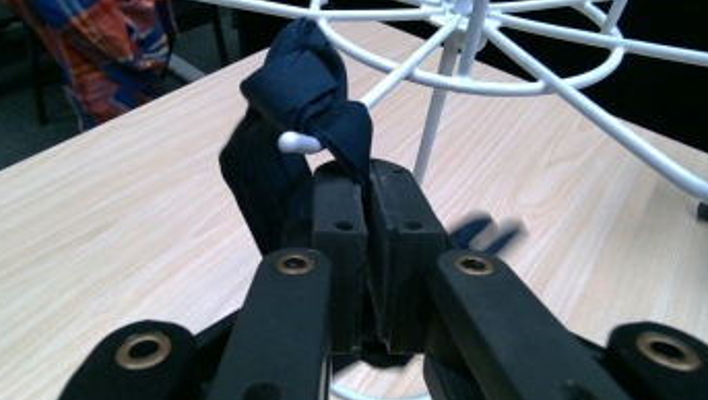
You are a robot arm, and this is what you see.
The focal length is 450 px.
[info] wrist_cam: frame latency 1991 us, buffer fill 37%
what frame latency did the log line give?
1991 us
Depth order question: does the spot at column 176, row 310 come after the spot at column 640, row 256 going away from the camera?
no
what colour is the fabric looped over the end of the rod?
dark navy blue
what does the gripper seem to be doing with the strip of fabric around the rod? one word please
tying
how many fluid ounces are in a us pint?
there are 16 us fluid ounces in a us pint.
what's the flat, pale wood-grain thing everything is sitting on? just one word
table
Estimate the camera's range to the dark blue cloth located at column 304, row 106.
The depth is 104 millimetres.
